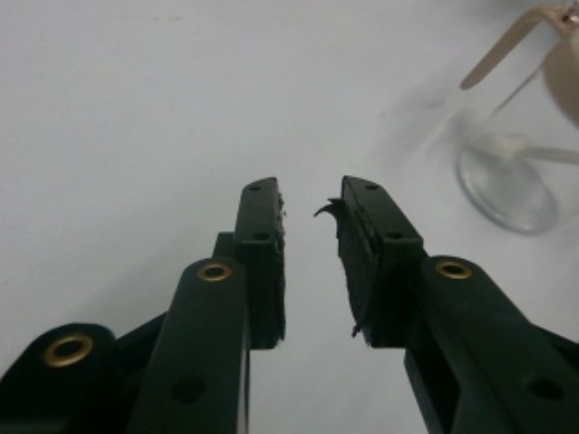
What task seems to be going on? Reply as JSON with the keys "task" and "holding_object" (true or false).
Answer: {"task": "gripper open near a clear container, possibly about to reach for it", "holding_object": false}
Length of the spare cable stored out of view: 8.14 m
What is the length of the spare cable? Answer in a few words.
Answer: 8.14 m
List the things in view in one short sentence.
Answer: A black two-fingered gripper and a clear container with a beige part are in view over a white surface.
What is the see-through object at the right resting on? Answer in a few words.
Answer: on a white surface
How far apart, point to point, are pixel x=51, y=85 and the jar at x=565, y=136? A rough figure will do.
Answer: ~267 millimetres
